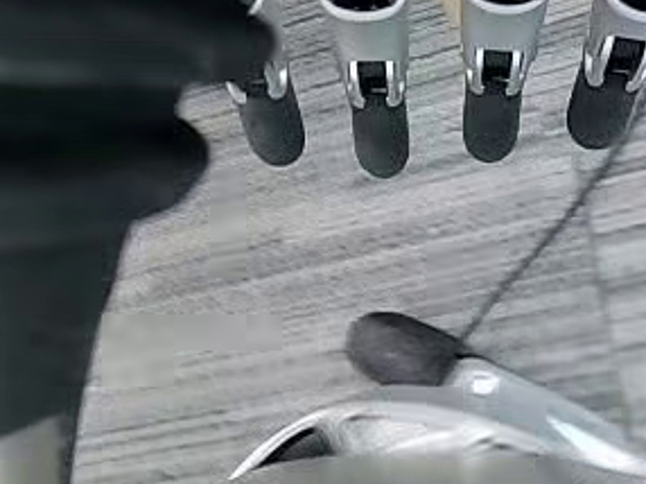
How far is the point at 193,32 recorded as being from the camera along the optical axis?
6.3 centimetres

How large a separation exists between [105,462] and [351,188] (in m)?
0.354

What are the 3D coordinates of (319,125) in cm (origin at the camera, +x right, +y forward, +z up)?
(-0.3, 64.3, 10.1)

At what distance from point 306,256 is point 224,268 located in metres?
0.079

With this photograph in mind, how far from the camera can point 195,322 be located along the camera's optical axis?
66.6cm

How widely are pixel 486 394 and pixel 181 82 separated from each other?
53.4 centimetres

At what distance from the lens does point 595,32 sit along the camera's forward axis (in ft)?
0.472

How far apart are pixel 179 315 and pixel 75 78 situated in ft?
2.068

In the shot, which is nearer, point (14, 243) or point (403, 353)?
point (14, 243)

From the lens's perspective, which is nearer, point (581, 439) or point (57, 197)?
point (57, 197)

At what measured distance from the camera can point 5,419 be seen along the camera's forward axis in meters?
0.068

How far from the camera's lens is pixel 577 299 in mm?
566

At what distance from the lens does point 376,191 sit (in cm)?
62.3

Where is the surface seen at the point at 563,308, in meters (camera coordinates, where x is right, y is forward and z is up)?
(0.195, 0.569, -0.054)

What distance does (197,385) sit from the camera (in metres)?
0.661

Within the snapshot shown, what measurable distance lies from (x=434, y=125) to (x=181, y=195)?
558 mm

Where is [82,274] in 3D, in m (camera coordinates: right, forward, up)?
(-0.022, 0.066, -0.003)

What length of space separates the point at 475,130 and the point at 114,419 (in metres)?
0.587

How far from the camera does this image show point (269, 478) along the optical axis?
184 millimetres

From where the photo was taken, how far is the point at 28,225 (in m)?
0.058
